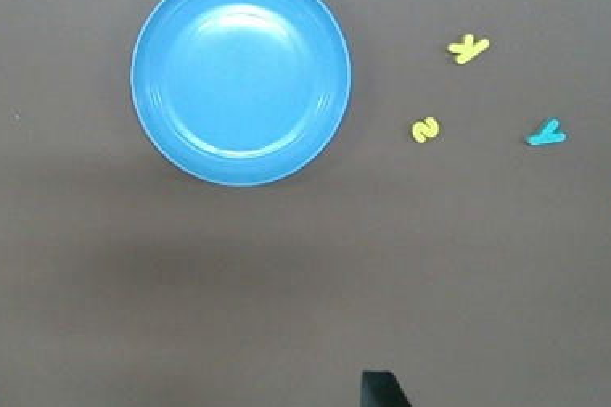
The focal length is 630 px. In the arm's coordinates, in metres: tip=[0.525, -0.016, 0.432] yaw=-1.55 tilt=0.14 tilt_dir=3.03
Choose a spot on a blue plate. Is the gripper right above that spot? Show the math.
Blue plate: at (240, 63)
Going straight down, the gripper lands at: (215, 114)
Offset right in the image: about 0.023 m
Offset up in the image: about 0.047 m
Image right, in the arm's axes = (cos(yaw), sin(yaw)) = (cos(-1.55), sin(-1.55)) = (0.021, -1.000)
Image up, in the arm's axes = (-sin(yaw), cos(yaw)) = (1.000, 0.021)
Move = offset right * image right + offset up * image up = 0.023 * (0.021, -1.000) + 0.047 * (1.000, 0.021) = (0.047, -0.022) m
Target = tip + move = (0.525, -0.016) + (0.047, -0.022) = (0.572, -0.038) m
Length of the move = sqrt(0.047^2 + (-0.022)^2) = 0.052 m
Lined up (within 0.02 m)? 0.052 >= 0.02, so no
